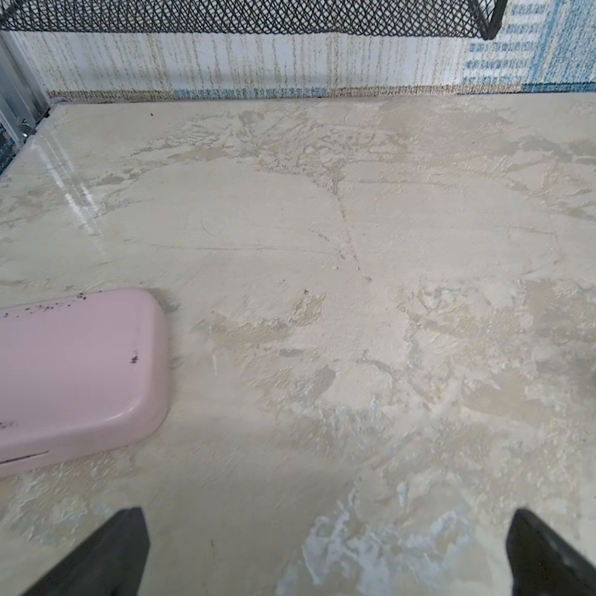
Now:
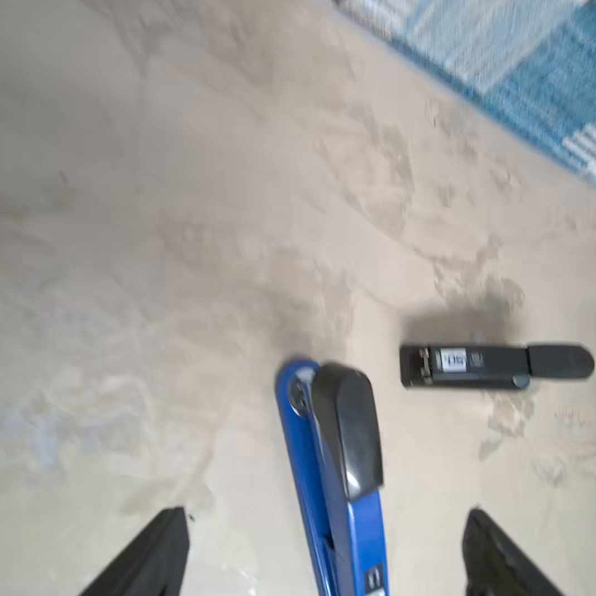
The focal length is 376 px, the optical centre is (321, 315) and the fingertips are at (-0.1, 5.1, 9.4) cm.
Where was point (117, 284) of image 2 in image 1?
[379, 368]
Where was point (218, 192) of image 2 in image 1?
[436, 256]
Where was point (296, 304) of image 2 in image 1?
[585, 335]
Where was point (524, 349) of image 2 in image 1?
out of view
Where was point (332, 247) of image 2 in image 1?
[587, 263]
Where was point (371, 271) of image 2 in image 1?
out of view
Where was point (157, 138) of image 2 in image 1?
[366, 235]
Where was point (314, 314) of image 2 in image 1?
out of view
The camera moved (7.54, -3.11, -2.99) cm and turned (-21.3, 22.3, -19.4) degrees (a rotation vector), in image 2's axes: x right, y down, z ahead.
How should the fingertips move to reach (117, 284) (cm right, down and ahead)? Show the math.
Match in image 1: (379, 368)
Lens distortion: small
Corrected for the turn = (379, 368) rotated by (21.3, -22.3, 19.4) degrees = (234, 218)
Parallax in x = 234 − 117 = 117 px
Pixels from centre = 234 − 321 = -87 px
Depth = (focal length × move right − pixels from centre × move ahead) ÷ parallax = (376 × 7.54 − (-87) × (-2.99)) ÷ 117 = (2835.04 − 260.13) ÷ 117 = 2574.91 ÷ 117 = 22.0 cm
Right of the camera = (x − centre x) × depth ÷ focal length = (117 − 321) × 22.0 ÷ 376 = -11.9 cm
Down from the camera = (y − centre y) × depth ÷ focal length = (284 − 315) × 22.0 ÷ 376 = -1.8 cm
From the fingertips = (right, down, depth) − fingertips = (-11.9, -1.8, 22.0) − (-0.1, 5.1, 9.4) = (-11.8, -6.9, 12.6) cm
Would closing now pinch that exact spot? no
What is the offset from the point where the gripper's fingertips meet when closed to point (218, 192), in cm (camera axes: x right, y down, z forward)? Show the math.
Match in image 1: (436, 256)
Lens distortion: small
Corrected for the turn = (436, 256) rotated by (21.3, -22.3, 19.4) degrees = (331, 127)
Parallax in x = 331 − 218 = 113 px
Pixels from centre = 331 − 321 = 10 px
Depth = (focal length × move right − pixels from centre × move ahead) ÷ parallax = (376 × 7.54 − 10 × (-2.99)) ÷ 113 = (2835.04 − (-29.9)) ÷ 113 = 2864.94 ÷ 113 = 25.4 cm
Right of the camera ≈ -7.0 cm
Down from the camera ≈ -7.8 cm
From the fingertips = (right, down, depth) − fingertips = (-7.0, -7.8, 25.4) − (-0.1, 5.1, 9.4) = (-6.9, -12.9, 16.0) cm
Would closing now pinch that exact spot? no
